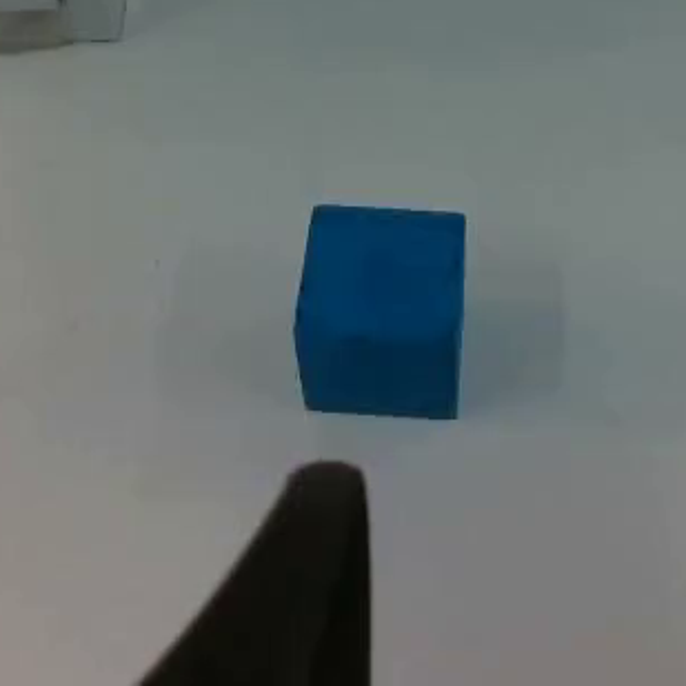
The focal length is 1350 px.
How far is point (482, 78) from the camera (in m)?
0.54
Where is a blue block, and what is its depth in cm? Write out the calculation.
Location: (380, 280)
Edge pixels: (374, 413), (385, 209)
Apparent span = √((385 − 374)² + (413 − 209)²) = 204 px
True span ≈ 6.6 cm
Depth = focal length × true span / apparent span = 1350 × 6.6 / 204 = 43.7 cm
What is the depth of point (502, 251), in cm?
48.5
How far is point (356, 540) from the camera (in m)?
0.10
